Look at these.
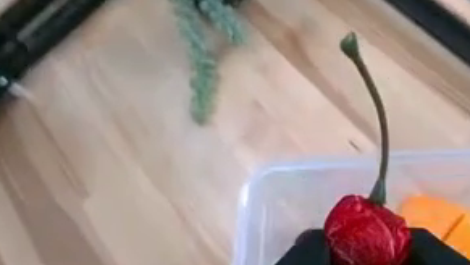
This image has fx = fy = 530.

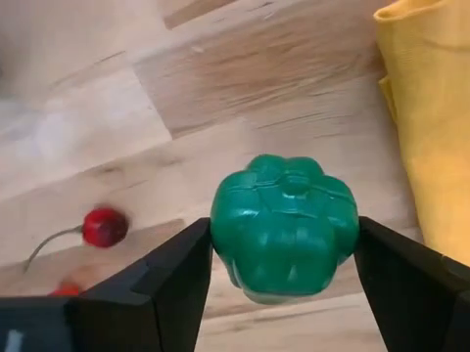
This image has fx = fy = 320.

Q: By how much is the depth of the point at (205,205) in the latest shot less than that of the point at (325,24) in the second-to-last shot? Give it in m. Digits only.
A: 0.291
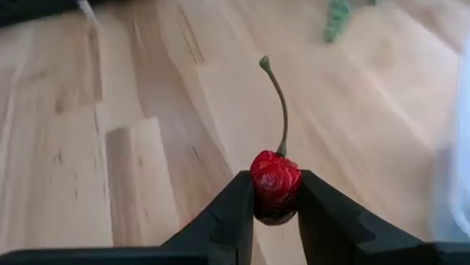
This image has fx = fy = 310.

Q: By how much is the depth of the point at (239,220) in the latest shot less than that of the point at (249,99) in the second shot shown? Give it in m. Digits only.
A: 0.069
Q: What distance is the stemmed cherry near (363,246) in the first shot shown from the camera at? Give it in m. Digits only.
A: 0.096
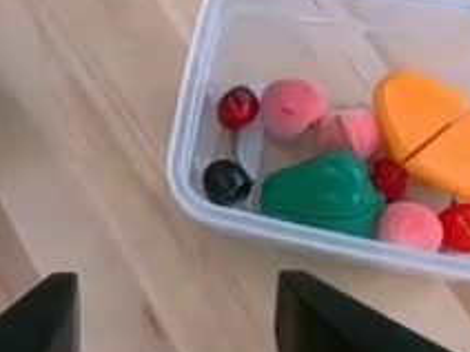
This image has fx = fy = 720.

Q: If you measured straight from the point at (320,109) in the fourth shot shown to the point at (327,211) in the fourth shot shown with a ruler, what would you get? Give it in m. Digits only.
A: 0.062
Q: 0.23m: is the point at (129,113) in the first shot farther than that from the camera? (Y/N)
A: Y
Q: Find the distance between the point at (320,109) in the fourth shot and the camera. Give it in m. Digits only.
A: 0.384
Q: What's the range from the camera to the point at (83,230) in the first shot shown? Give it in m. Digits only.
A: 0.485
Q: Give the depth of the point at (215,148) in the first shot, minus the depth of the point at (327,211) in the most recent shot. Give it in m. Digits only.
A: 0.112
